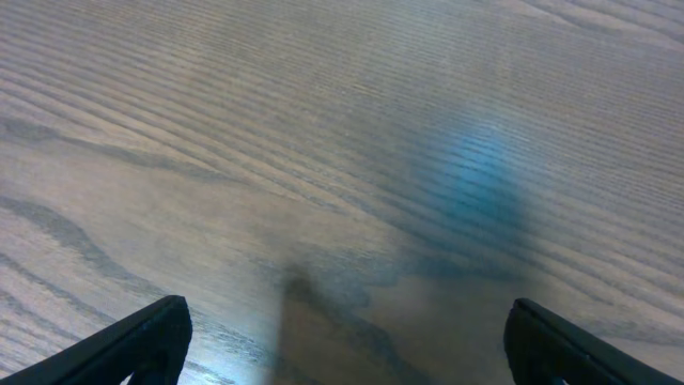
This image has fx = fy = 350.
distance camera the point at [268, 21]
Answer in cm. Digits only.
22.6
distance camera the point at [250, 197]
Answer in cm. Digits only.
17.7
distance camera the point at [122, 137]
Answer in cm. Digits only.
19.1
distance camera the point at [30, 87]
Answer in cm. Digits only.
20.4
distance camera the point at [3, 153]
Answer in cm. Digits only.
18.6
distance camera the point at [405, 199]
Answer in cm. Digits only.
17.7
Give me the range from the camera to the point at [573, 159]. Answer in cm. Digits only.
18.8
Report the point-to-point distance between the point at [268, 21] and the point at [250, 197]. Answer in cm. Digits only.
12.4
